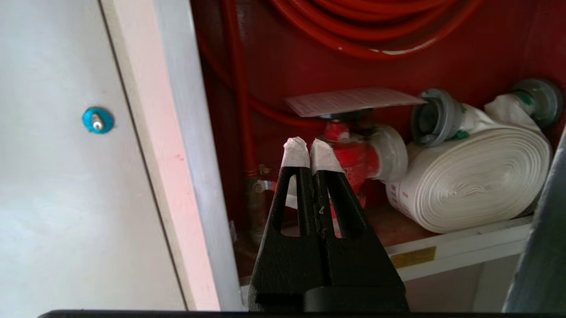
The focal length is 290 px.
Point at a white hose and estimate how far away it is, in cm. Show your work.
Location: (470, 184)
Edge pixels: (410, 217), (537, 127)
Size in pixels = sqrt((537 - 410)^2 + (217 - 127)^2) = 156 px
Real size ≈ 29.5 cm
Depth = focal length * real size / size in pixels = 290 * 29.5 / 156 = 54.8 cm
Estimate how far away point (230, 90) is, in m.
0.480
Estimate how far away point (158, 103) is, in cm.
51.9
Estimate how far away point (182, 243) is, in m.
0.627
